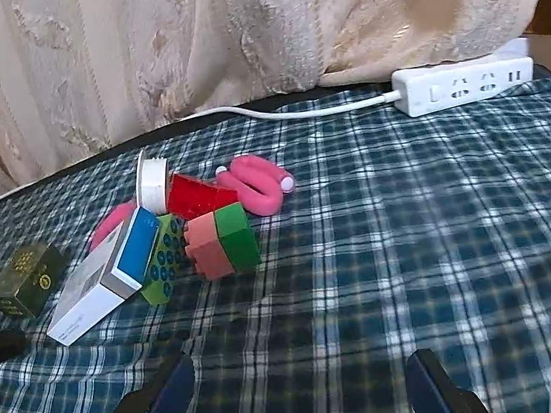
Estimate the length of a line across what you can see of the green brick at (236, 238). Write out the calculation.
True size ≈ 4.4 cm
Endpoints: (224, 207), (249, 269)
Size in the image = sqrt((249 - 224)^2 + (269 - 207)^2) = 67 px
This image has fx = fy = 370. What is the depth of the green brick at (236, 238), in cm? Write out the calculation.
Depth = focal length * true size / size in the image = 370 * 4.4 / 67 = 24.3 cm
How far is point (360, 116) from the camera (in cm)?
36.1
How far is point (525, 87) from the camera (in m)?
0.329
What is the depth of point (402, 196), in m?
0.256
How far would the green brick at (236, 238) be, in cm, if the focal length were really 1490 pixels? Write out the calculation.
Depth = focal length * true size / size in the image = 1490 * 4.4 / 67 = 97.9 cm
